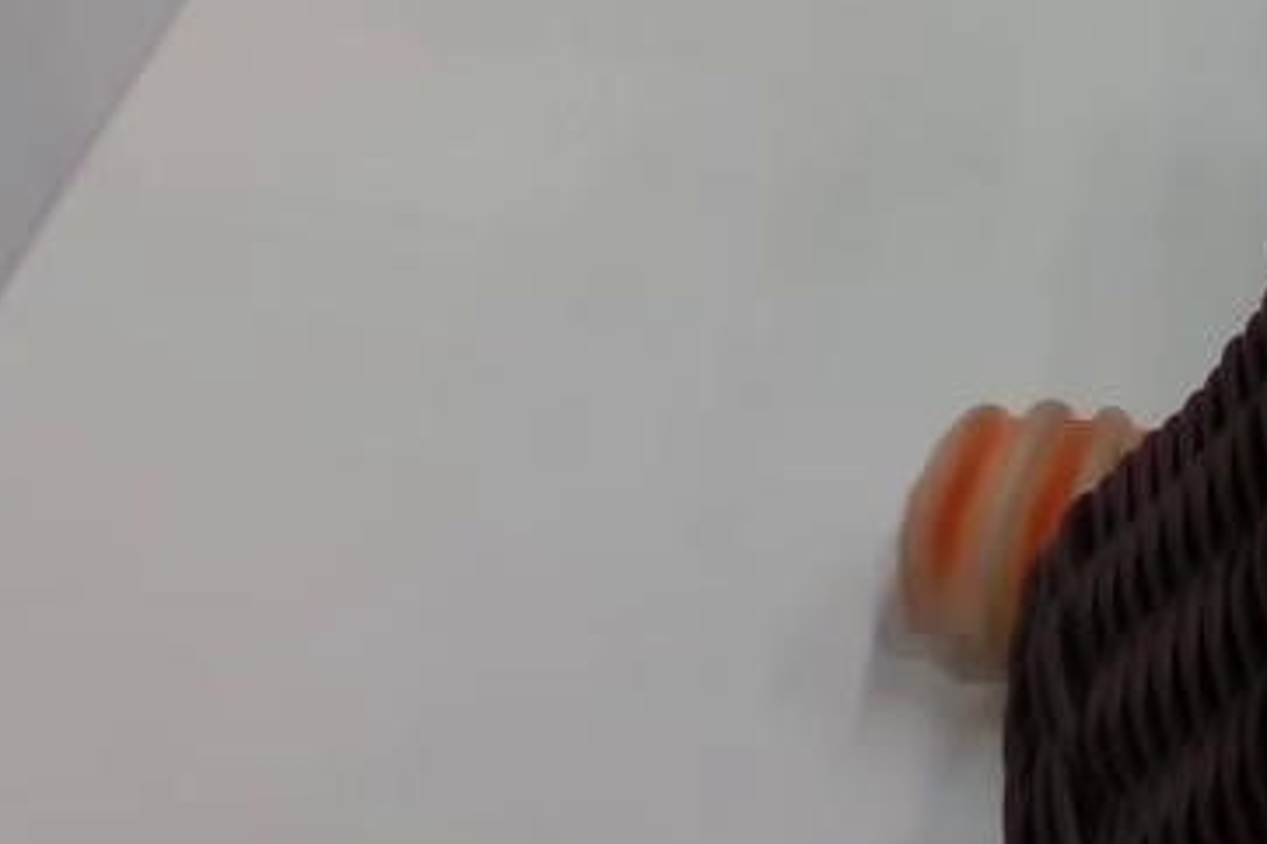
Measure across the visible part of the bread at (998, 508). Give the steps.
Actual size ≈ 6.5 cm
Opposite edges: (921, 636), (1062, 403)
Apparent size = √((1062 - 921)² + (636 - 403)²) = 272 px
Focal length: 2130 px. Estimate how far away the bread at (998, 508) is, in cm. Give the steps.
Depth = focal length × actual size / apparent size = 2130 × 6.5 / 272 = 50.9 cm
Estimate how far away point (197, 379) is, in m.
0.590
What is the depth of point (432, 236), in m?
0.622
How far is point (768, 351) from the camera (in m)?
0.573
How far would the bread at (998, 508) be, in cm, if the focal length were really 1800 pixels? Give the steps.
Depth = focal length × actual size / apparent size = 1800 × 6.5 / 272 = 43.0 cm
